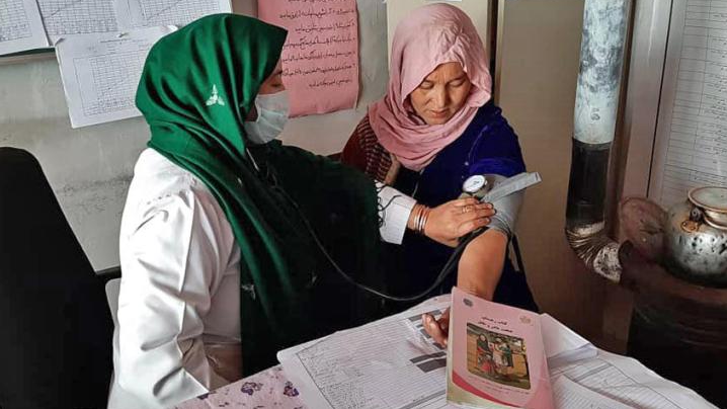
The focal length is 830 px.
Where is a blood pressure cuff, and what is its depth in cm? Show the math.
Pixel: (507, 198)
Endpoints: (496, 230), (515, 175)
Span in pixels = √((515 - 496)² + (230 - 175)²) = 58 px
Actual span ≈ 13.4 cm
Depth = focal length × actual span / span in pixels = 830 × 13.4 / 58 = 191.8 cm
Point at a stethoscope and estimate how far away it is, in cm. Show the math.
Pixel: (373, 291)
Endpoints: (257, 171), (462, 252)
Span in pixels = √((462 - 257)² + (252 - 171)²) = 220 px
Actual span ≈ 51.1 cm
Depth = focal length × actual span / span in pixels = 830 × 51.1 / 220 = 192.8 cm
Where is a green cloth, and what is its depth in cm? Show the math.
Pixel: (264, 196)
Endpoints: (185, 26), (334, 327)
Span in pixels = √((334 - 185)² + (327 - 26)²) = 336 px
Actual span ≈ 68.9 cm
Depth = focal length × actual span / span in pixels = 830 × 68.9 / 336 = 170.2 cm
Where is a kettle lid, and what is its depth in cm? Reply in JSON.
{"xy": [722, 200], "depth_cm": 205.9}
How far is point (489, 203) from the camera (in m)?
1.91
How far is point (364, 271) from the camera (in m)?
2.06
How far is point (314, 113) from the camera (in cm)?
276.0
